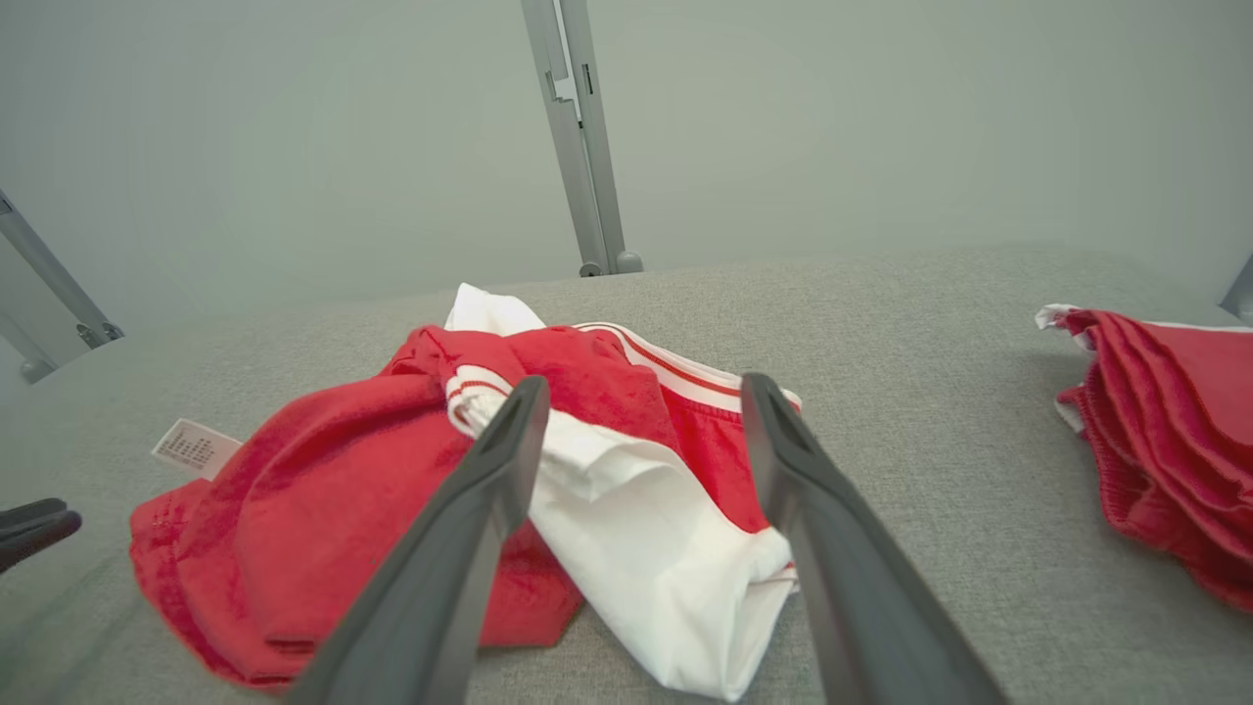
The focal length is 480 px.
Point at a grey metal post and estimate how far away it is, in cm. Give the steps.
Location: (578, 138)
Endpoints: (553, 141), (606, 130)
Size in the image = √((606 - 553)² + (141 - 130)²) = 54 px
True size ≈ 7.3 cm
Depth = focal length × true size / size in the image = 480 × 7.3 / 54 = 64.9 cm
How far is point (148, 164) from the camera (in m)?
0.704
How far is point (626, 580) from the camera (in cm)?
16.3
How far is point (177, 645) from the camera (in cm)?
20.1
